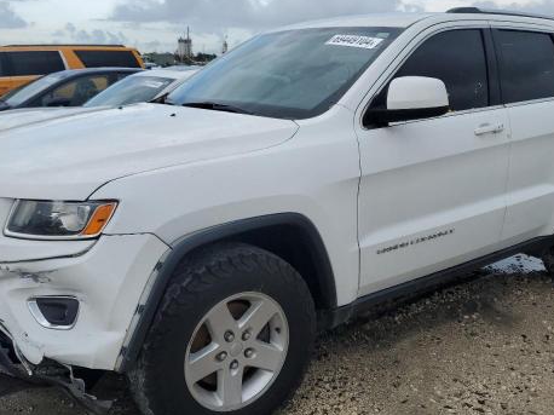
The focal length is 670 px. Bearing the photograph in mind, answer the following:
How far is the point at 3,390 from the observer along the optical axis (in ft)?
8.55

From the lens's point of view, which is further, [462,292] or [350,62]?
[462,292]

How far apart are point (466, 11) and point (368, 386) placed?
217 centimetres

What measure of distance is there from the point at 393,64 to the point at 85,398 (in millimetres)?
2046

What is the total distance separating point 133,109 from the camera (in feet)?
11.6

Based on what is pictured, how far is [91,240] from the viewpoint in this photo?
2328 millimetres

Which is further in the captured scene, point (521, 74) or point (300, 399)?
point (521, 74)

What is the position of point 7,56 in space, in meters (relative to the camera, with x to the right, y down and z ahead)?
(-4.47, -2.51, 11.13)

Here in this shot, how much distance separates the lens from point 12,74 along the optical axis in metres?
11.1

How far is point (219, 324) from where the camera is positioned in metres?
2.63

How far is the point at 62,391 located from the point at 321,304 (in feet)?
3.85

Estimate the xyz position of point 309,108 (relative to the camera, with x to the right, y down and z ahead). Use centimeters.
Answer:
(15, -46, 309)

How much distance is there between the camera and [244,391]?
2.81 m

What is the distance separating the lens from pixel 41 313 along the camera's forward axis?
7.86 feet

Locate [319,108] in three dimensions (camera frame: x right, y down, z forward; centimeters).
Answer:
(20, -45, 306)

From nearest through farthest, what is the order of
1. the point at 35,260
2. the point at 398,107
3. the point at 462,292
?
the point at 35,260
the point at 398,107
the point at 462,292

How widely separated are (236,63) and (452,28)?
4.04 feet

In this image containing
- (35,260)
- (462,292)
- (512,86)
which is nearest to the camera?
(35,260)

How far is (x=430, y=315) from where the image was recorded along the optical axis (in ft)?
14.0

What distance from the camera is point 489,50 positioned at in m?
3.82

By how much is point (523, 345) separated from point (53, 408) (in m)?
2.57

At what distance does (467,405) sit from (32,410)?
2.06m

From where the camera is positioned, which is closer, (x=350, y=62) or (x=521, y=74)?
(x=350, y=62)
